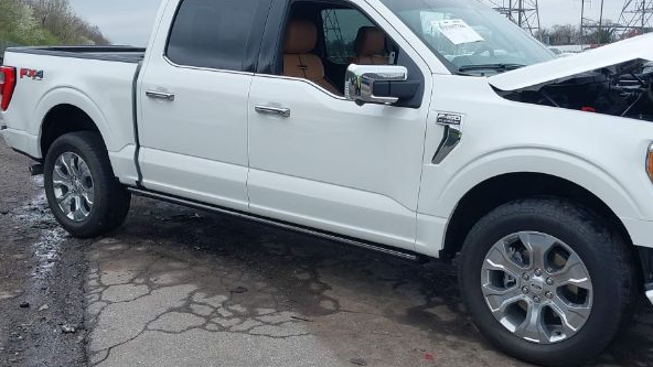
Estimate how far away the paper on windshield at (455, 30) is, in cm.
471.5
